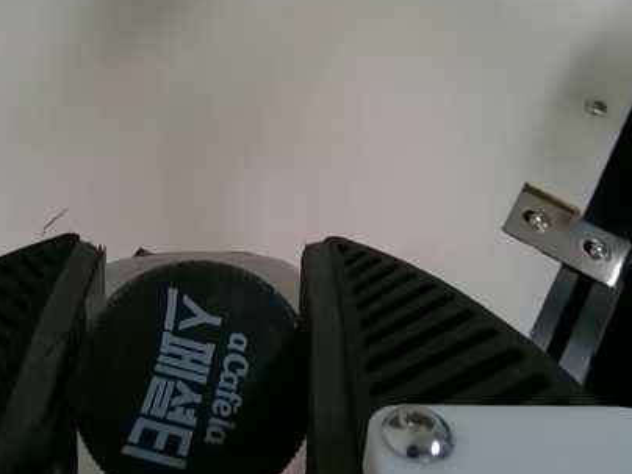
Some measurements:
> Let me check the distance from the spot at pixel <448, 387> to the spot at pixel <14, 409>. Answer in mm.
57 mm
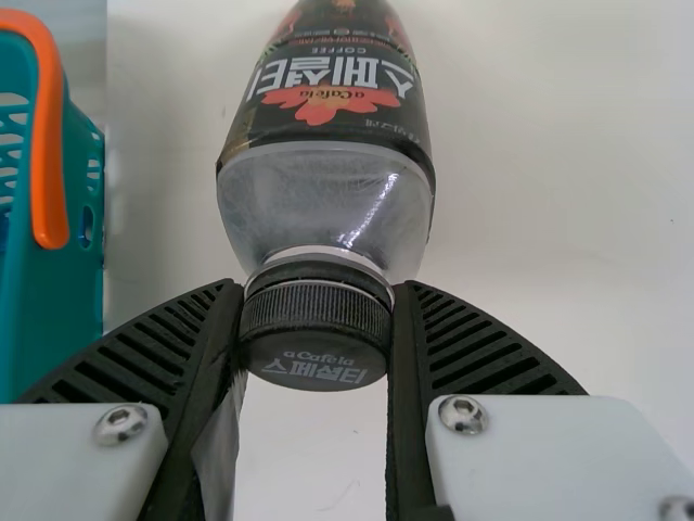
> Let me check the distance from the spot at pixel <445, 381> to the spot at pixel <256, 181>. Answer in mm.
71 mm
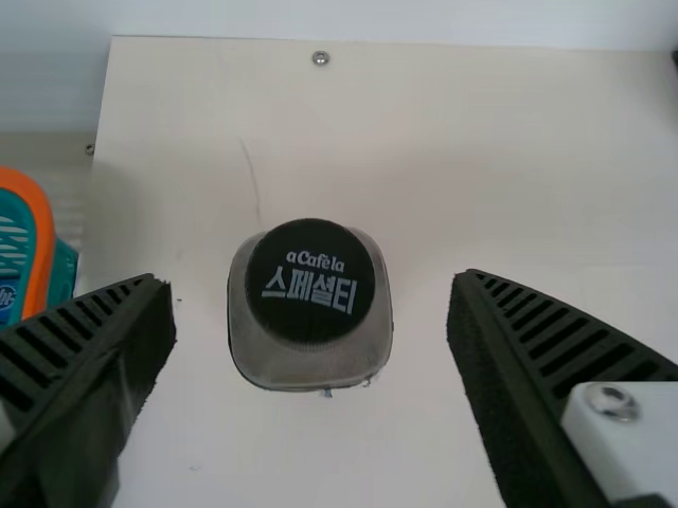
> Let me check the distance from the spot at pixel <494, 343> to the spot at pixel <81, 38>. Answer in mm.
391 mm
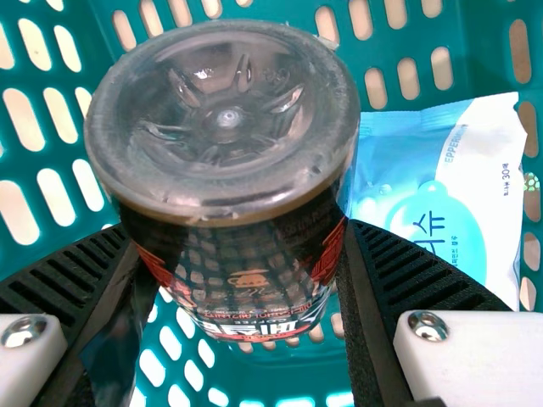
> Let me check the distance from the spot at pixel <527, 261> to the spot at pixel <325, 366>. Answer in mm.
143 mm
